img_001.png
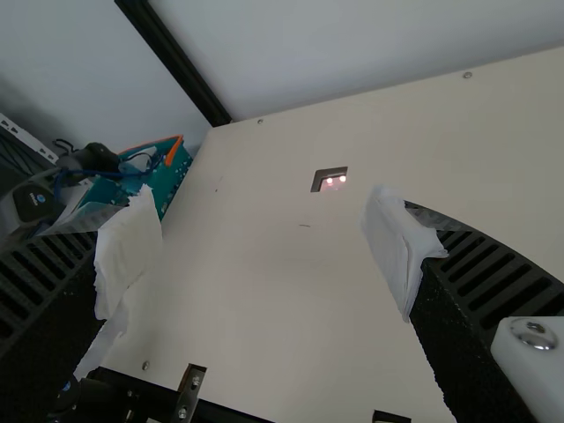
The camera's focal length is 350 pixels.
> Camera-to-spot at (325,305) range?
0.470 meters
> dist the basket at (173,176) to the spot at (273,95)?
0.309 meters
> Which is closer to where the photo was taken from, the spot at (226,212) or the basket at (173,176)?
the spot at (226,212)
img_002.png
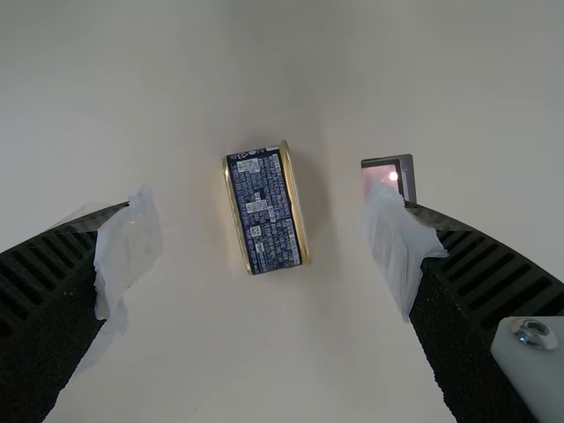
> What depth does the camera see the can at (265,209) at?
0.253 meters
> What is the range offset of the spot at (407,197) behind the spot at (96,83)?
0.050 meters
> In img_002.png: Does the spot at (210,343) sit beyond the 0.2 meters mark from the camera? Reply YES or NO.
YES
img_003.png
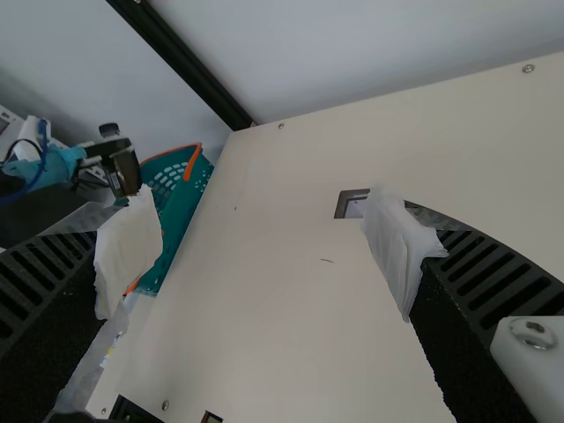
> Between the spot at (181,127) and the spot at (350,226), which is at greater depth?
the spot at (181,127)
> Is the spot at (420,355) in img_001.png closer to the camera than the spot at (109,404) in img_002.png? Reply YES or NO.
NO
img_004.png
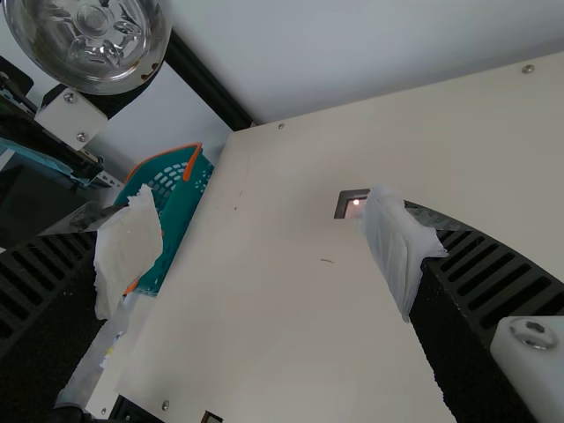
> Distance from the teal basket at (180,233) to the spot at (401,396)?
0.541 meters
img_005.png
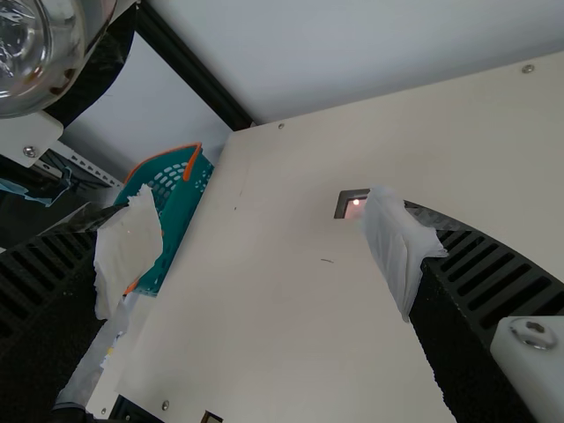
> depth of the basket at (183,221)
0.759 meters
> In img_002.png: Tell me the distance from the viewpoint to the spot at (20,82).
0.266 meters
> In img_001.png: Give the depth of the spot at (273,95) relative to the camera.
0.828 meters
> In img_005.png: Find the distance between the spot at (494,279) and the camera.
0.076 meters
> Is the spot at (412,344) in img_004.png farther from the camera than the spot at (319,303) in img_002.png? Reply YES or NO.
YES
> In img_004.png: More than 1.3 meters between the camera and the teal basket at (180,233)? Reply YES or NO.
NO
